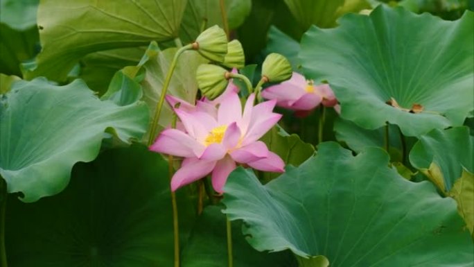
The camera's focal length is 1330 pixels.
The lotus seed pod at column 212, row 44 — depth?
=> Somewhere near 2.15 m.
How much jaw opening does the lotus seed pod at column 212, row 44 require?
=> Something like 0.06 m.
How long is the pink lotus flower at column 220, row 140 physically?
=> About 0.21 m.
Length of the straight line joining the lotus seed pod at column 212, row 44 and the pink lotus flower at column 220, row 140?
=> roughly 0.16 m
